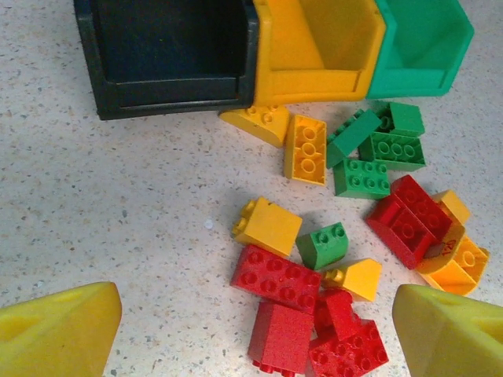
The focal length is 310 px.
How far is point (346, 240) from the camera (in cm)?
24.7
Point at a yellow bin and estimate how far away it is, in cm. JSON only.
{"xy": [320, 45], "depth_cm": 33.3}
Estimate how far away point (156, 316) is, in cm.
21.3
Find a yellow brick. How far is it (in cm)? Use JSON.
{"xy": [266, 225], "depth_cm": 22.6}
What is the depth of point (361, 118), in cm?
29.0
